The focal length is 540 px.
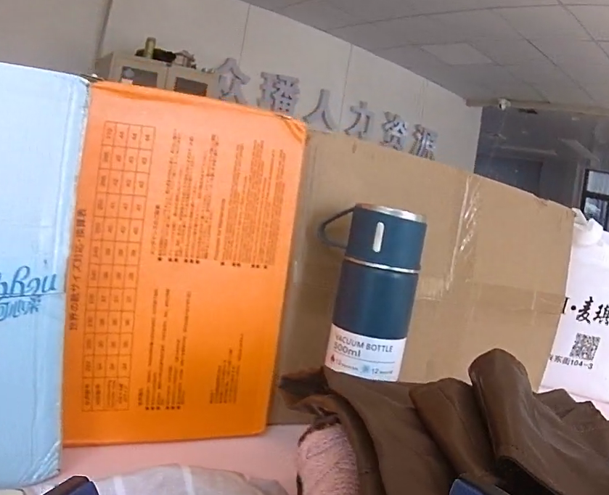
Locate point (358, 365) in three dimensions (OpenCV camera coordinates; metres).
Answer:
(0.046, 0.097, 0.444)

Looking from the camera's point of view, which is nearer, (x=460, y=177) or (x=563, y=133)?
(x=460, y=177)

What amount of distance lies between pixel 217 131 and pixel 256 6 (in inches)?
175.40

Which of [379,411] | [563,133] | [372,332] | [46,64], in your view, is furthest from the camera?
[563,133]

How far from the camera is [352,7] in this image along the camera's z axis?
413.7 cm

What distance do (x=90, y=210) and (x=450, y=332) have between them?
40.2 cm

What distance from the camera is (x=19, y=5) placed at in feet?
10.75

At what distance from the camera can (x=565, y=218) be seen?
66.6 cm

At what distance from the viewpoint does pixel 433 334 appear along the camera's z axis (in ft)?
1.90

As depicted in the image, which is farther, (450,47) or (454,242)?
(450,47)

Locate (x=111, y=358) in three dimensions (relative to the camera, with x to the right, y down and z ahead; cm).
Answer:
(-15.3, 8.5, 40.5)

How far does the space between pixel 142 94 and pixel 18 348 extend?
20.9 cm

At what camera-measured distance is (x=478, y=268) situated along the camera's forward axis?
59.8 centimetres

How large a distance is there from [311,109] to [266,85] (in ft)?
1.72

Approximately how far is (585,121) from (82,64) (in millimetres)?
4993

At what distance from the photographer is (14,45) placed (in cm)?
331.0

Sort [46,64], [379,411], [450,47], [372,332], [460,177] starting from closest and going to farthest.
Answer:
1. [379,411]
2. [372,332]
3. [460,177]
4. [46,64]
5. [450,47]

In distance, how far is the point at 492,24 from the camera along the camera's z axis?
3.84 m

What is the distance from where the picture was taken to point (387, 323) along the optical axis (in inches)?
17.54

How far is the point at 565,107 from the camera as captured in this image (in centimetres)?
528.5

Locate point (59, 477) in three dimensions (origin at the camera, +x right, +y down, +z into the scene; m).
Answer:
(-0.179, 0.161, 0.338)

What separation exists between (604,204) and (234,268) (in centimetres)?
716.5

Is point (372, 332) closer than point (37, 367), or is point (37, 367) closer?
point (37, 367)
